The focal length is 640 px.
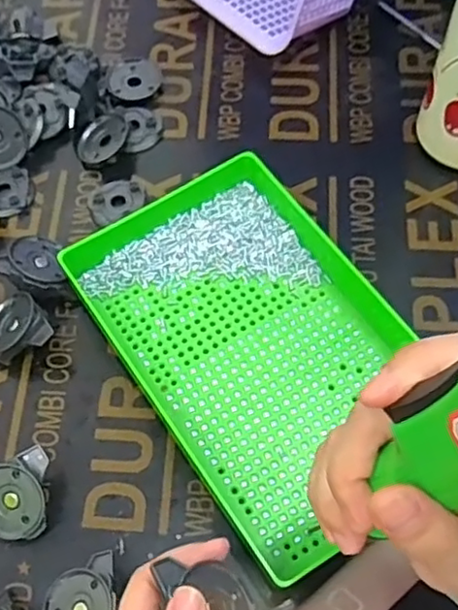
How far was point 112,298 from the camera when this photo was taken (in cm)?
42.4

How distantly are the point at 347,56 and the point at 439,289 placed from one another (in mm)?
216

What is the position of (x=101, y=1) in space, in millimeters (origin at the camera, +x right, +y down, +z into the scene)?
(-108, -245, 585)

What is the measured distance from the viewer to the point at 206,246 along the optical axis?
1.434 ft

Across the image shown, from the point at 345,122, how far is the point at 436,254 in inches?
5.05

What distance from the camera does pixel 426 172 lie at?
500 millimetres

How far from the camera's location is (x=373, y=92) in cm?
53.2

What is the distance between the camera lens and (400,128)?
512 mm

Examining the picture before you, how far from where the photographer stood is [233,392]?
1.276 ft

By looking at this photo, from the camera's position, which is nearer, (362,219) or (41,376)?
(41,376)

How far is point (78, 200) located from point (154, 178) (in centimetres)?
5.9

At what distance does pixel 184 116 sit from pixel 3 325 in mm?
220

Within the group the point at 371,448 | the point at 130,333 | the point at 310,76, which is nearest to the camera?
the point at 371,448

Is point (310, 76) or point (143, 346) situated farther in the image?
point (310, 76)

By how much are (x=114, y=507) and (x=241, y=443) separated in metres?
0.085

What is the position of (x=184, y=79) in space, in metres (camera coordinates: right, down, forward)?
(-0.036, -0.169, 0.537)

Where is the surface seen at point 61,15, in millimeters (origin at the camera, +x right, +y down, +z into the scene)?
(-139, -232, 576)

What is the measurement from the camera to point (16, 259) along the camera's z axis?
1.389ft

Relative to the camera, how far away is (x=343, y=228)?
1.542ft

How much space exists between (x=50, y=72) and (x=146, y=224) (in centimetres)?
17.5

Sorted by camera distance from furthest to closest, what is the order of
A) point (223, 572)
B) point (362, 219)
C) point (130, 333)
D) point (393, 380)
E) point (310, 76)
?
point (310, 76), point (362, 219), point (130, 333), point (223, 572), point (393, 380)

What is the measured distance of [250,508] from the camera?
0.352 meters

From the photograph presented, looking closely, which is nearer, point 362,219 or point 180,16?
point 362,219
